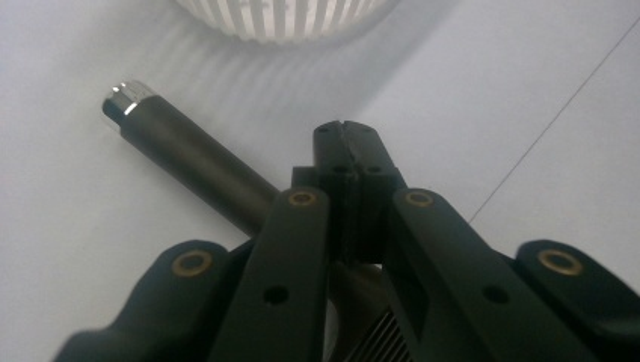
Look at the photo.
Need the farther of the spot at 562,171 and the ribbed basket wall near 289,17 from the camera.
spot at 562,171
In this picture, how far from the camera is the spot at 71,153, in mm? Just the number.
119
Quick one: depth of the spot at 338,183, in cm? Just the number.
8.3
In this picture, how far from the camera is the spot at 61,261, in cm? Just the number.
11.3
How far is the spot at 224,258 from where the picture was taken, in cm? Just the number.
6.4
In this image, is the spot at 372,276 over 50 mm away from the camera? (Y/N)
Y
